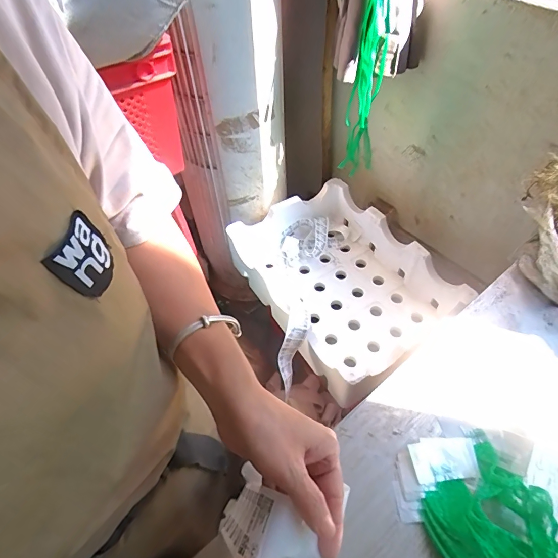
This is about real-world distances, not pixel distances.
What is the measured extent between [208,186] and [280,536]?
1.022m

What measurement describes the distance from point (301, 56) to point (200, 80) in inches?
17.73

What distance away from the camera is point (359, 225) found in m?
1.231

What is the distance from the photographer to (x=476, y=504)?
0.371 meters

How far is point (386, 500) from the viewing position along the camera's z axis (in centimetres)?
40.0

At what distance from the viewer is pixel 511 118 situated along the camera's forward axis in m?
0.830

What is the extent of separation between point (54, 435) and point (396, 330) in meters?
0.963

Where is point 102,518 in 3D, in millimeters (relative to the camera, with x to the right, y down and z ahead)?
(-117, 159, 254)

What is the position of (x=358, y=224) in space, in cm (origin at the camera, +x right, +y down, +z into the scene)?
(25.9, -17.9, 123.7)

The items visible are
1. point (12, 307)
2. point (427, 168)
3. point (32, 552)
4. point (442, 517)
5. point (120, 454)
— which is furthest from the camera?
point (427, 168)

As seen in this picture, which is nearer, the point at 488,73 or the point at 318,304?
the point at 488,73

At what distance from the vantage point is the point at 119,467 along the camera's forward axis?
25.3 cm

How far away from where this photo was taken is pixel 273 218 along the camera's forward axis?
4.106 ft

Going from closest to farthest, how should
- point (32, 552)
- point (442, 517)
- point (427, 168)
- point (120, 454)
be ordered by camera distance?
point (32, 552) < point (120, 454) < point (442, 517) < point (427, 168)

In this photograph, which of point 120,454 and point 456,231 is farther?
point 456,231

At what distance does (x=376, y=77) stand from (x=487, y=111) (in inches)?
10.51

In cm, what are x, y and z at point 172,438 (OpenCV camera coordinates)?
(-9.0, 13.5, 32.2)

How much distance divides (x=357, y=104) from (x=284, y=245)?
0.473m

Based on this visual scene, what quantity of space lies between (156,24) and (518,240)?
3.122 feet

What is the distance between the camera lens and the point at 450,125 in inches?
37.71

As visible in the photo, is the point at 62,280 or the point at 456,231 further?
the point at 456,231

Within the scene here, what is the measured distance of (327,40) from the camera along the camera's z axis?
3.352 feet

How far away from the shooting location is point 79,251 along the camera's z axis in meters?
0.204
